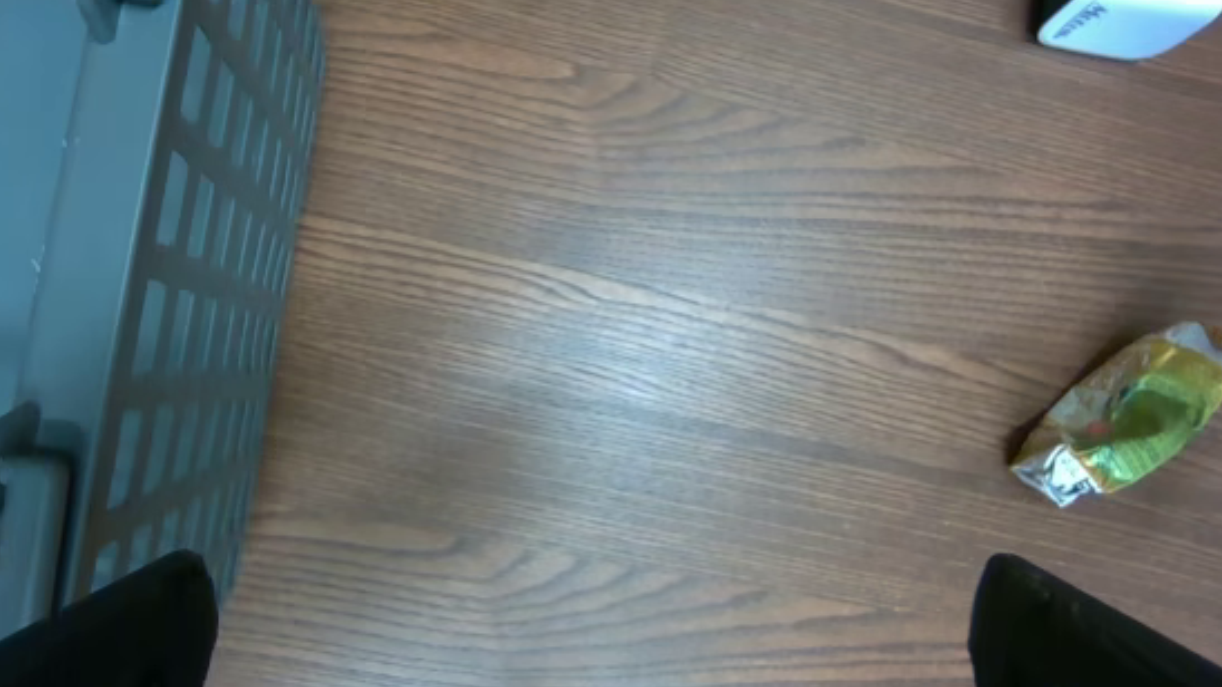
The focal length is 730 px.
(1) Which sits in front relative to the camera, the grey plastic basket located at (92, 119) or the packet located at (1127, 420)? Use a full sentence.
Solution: Looking at the grey plastic basket located at (92, 119) and the packet located at (1127, 420), the camera sits closer to the grey plastic basket.
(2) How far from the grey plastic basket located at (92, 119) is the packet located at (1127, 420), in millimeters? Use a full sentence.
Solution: The 3D distance between the packet located at (1127, 420) and the grey plastic basket located at (92, 119) comes to 504 mm.
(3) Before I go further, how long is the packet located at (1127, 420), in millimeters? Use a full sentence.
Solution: Taking its longest dimension, the packet located at (1127, 420) measures about 147 mm.
